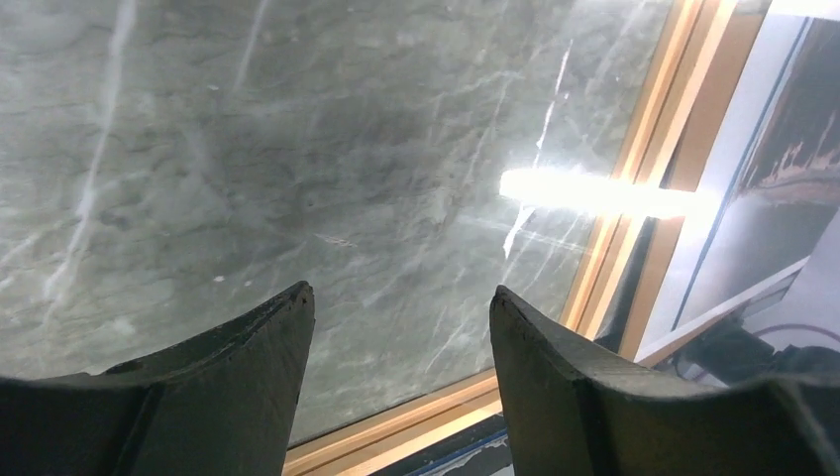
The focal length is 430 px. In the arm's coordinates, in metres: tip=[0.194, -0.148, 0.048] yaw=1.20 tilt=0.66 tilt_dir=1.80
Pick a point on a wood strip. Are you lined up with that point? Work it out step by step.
Wood strip: pixel (307, 456)
Spot straight below the gripper: (350, 239)
Error right in the image: about -0.036 m
Error up in the image: about -0.121 m
Image right, in the arm's axes = (cos(yaw), sin(yaw)) = (cos(1.20), sin(1.20)) = (0.362, 0.932)
Image up, in the arm's axes = (-sin(yaw), cos(yaw)) = (-0.932, 0.362)
Move = error right * image right + error up * image up = -0.036 * (0.362, 0.932) + (-0.121) * (-0.932, 0.362) = (0.100, -0.077) m
New position = tip + move = (0.194, -0.148) + (0.100, -0.077) = (0.294, -0.225) m
Distance to move = sqrt(0.100^2 + (-0.077)^2) = 0.126 m
Lined up (within 0.02 m)? 0.126 >= 0.02, so no
